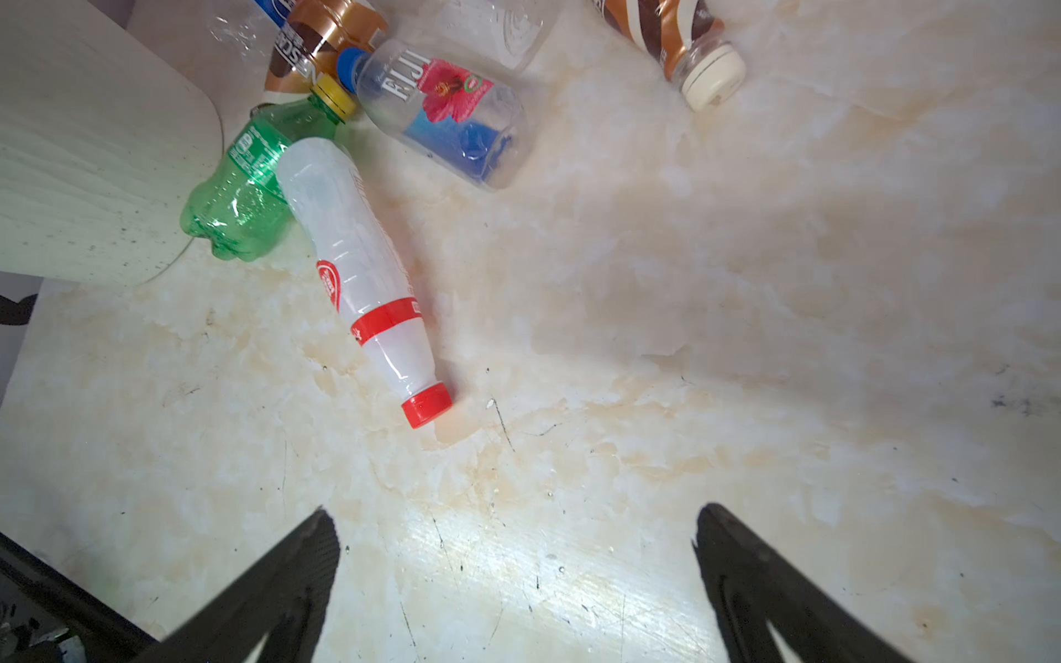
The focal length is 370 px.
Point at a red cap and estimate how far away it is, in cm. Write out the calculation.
Pixel: (432, 401)
Endpoints: (406, 417), (449, 394)
Size in pixels = sqrt((449 - 406)**2 + (417 - 394)**2) = 49 px
Real size ~ 3.0 cm
Distance from the camera = focal length * real size / size in pixels = 370 * 3.0 / 49 = 22.7 cm
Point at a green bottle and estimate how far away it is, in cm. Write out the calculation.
Pixel: (237, 212)
Endpoints: (211, 246), (339, 85)
Size in pixels = sqrt((339 - 211)**2 + (246 - 85)**2) = 206 px
Real size ~ 15.7 cm
Distance from the camera = focal length * real size / size in pixels = 370 * 15.7 / 206 = 28.2 cm
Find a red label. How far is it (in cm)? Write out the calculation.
Pixel: (392, 314)
Endpoints: (353, 334), (417, 303)
Size in pixels = sqrt((417 - 353)**2 + (334 - 303)**2) = 71 px
Real size ~ 4.5 cm
Distance from the camera = focal length * real size / size in pixels = 370 * 4.5 / 71 = 23.5 cm
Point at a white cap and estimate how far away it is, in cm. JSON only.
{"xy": [713, 81], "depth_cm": 21.6}
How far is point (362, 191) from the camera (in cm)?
27.1
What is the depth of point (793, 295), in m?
0.211
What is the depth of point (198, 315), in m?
0.349
